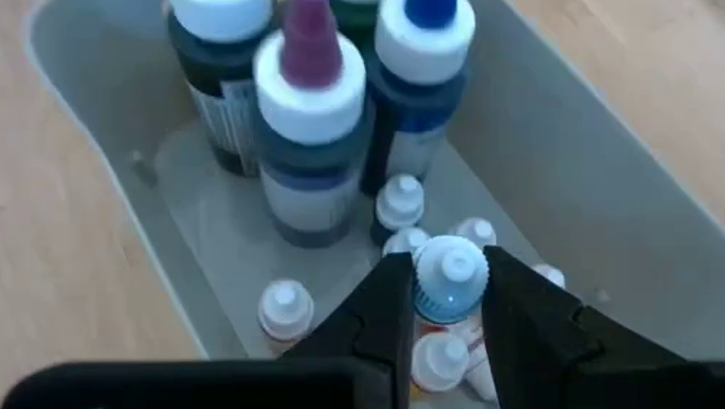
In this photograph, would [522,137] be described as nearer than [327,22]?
No

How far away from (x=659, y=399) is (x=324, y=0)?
0.089 meters

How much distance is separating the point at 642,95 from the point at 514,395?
0.232 meters

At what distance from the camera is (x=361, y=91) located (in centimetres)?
11.9

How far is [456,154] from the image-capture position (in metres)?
0.219

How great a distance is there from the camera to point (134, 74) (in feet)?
0.533

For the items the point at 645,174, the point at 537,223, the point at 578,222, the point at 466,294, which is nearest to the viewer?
the point at 466,294

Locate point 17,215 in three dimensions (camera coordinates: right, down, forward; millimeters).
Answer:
(-134, 4, 192)

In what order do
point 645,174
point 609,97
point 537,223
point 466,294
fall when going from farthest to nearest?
1. point 609,97
2. point 537,223
3. point 645,174
4. point 466,294

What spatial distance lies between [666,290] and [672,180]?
0.040 m

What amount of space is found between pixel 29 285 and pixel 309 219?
0.108 m

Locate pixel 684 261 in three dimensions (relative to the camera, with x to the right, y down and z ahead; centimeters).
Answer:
(10.2, 1.8, 13.9)

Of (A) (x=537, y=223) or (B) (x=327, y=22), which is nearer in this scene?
(B) (x=327, y=22)

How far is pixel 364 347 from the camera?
63mm

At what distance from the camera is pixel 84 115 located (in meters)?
0.143

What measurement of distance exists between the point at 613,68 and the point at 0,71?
30.7cm

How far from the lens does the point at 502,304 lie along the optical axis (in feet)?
0.271

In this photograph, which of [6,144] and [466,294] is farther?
[6,144]

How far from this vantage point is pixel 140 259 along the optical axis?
0.619ft

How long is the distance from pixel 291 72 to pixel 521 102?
0.312ft

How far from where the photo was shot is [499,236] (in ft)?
0.667

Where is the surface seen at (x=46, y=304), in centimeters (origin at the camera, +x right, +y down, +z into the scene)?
(-11.4, 3.6, 17.9)

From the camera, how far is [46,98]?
0.700 ft
